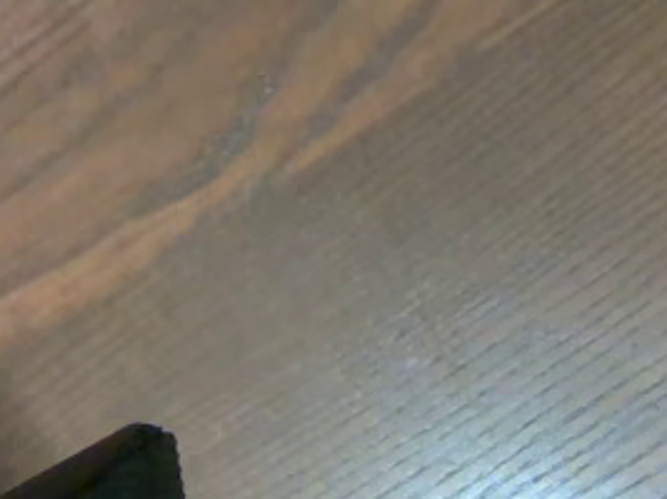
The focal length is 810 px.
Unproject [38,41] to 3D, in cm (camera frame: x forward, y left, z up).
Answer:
(28.7, 9.6, 7.0)

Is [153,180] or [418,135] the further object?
[153,180]

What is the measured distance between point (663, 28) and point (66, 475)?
0.686ft

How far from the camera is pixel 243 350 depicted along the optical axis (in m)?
0.28

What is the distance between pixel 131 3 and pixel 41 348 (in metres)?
0.12

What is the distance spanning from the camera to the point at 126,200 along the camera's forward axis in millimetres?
284

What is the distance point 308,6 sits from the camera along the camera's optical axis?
259mm

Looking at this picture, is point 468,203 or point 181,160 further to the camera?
point 181,160

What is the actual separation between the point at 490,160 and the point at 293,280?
2.95 inches

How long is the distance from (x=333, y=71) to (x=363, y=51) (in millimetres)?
12

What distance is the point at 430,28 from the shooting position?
249 millimetres

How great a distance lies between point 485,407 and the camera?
0.26 metres

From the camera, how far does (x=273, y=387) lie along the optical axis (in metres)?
0.28

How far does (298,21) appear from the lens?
0.855ft

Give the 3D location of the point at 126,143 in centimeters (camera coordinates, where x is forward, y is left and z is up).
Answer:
(28.2, 6.6, 3.5)

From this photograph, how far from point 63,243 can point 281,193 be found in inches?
3.05

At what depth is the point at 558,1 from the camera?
0.775 ft

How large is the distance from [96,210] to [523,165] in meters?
0.14

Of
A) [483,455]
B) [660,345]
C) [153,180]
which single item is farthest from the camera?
[153,180]

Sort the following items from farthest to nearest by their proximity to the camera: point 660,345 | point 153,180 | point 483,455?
point 153,180 → point 483,455 → point 660,345

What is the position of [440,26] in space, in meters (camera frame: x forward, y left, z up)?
(0.247, -0.033, 0.070)

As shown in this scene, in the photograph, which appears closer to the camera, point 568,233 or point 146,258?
point 568,233

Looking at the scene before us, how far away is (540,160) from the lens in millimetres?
243
